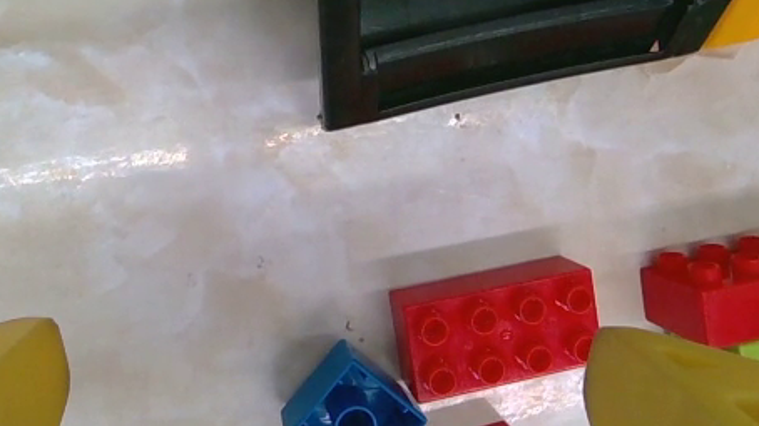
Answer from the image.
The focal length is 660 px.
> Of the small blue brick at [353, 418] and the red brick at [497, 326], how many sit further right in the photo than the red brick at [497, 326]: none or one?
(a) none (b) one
a
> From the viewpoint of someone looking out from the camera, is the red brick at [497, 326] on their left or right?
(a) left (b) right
b
